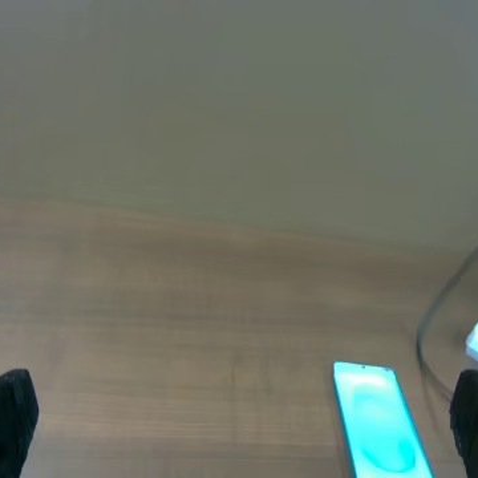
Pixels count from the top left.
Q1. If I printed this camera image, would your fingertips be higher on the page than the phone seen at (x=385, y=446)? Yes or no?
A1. Yes.

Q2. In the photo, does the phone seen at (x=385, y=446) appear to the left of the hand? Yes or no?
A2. No.

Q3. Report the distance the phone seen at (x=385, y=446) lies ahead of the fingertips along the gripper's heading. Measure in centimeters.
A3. The phone seen at (x=385, y=446) is 18.5 cm ahead.

